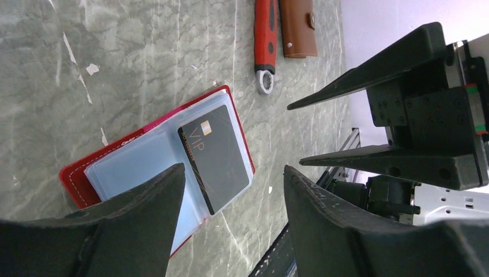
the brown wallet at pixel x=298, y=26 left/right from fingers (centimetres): 8.0 right
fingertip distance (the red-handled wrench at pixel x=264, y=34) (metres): 0.199
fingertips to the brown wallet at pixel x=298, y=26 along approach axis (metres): 0.263
